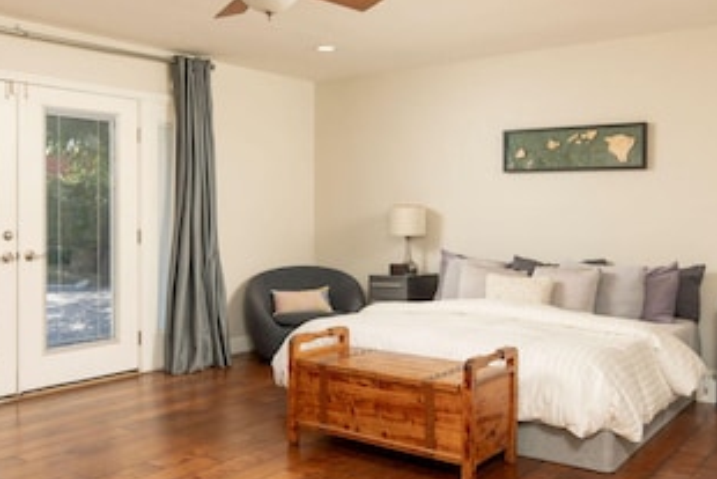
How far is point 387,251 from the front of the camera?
7068 millimetres

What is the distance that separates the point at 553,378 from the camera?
3817 mm

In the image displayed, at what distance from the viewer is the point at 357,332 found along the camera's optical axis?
4.67 meters

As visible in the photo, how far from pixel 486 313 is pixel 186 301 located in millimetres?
2527

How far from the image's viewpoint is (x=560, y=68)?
5930 mm

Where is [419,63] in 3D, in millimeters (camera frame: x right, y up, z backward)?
(546, 1583, -6618)

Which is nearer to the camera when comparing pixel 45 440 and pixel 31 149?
pixel 45 440

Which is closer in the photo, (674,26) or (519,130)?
(674,26)

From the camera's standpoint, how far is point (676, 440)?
431cm

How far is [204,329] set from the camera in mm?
6167

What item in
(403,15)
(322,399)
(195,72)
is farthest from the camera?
(195,72)

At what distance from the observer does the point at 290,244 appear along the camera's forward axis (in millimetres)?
7331

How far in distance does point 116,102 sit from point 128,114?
0.43 feet

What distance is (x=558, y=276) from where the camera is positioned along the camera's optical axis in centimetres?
533

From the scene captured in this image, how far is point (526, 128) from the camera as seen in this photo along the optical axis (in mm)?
6138

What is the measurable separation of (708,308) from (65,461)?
4.26 m

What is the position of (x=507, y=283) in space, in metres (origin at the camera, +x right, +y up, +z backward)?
(1.06, -0.30, -5.35)

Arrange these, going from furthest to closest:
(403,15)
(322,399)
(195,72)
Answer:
(195,72) > (403,15) > (322,399)

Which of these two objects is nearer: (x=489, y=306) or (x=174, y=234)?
(x=489, y=306)

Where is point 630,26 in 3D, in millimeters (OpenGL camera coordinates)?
(1919, 1511, -5214)

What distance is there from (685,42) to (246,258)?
405 cm

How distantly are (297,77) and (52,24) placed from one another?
8.52ft

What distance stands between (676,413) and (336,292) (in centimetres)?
308
